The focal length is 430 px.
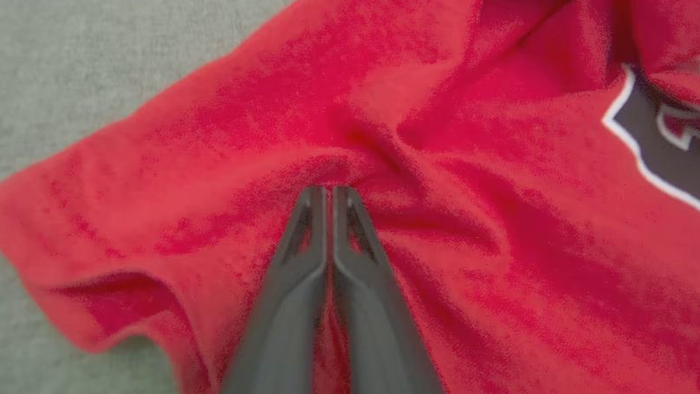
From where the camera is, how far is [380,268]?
3.15 inches

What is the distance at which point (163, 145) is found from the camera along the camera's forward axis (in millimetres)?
105

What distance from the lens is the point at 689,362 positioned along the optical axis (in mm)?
92

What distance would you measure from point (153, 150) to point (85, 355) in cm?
4.8

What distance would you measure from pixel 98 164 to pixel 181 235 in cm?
2.9

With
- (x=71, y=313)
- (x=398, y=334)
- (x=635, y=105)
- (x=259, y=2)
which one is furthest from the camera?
(x=259, y=2)

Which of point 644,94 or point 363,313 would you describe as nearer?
point 363,313

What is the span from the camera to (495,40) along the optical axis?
12.5cm

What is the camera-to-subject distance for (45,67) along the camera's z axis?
0.409ft

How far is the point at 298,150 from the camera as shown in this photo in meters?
0.106

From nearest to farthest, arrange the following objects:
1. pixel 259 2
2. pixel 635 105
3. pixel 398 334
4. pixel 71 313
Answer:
pixel 398 334 → pixel 71 313 → pixel 635 105 → pixel 259 2

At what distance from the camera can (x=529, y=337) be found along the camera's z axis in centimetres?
9.1

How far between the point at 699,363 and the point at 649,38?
80mm

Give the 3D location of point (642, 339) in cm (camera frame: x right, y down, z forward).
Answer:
(6.3, 3.1, 9.4)

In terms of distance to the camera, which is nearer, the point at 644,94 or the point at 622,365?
the point at 622,365

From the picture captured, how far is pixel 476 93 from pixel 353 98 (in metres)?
0.039

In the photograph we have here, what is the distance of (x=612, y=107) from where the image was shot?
0.114 m

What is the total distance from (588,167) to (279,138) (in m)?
0.080

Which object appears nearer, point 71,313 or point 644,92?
point 71,313

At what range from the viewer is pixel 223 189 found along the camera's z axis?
100 millimetres

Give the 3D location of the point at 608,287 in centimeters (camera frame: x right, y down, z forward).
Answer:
(5.7, 2.0, 9.6)

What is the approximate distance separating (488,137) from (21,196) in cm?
11.7

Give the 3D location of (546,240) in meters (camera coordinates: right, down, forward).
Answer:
(0.045, 0.010, 0.099)
